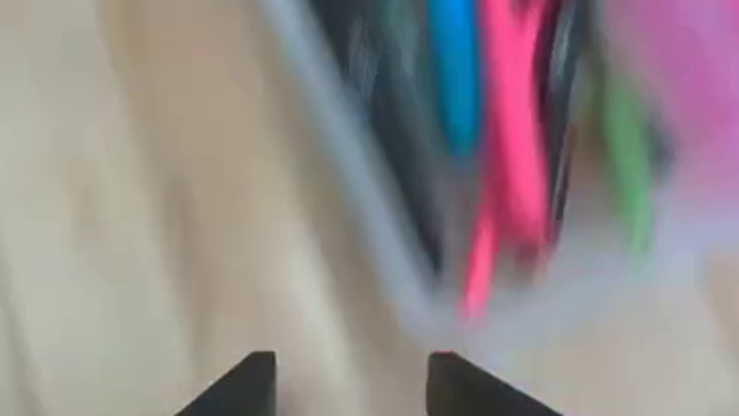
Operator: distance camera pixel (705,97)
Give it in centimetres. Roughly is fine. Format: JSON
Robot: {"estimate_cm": 23}
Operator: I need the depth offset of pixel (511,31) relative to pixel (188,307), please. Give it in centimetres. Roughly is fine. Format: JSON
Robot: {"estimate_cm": 3}
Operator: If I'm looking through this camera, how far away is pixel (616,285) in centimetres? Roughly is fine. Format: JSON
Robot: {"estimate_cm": 23}
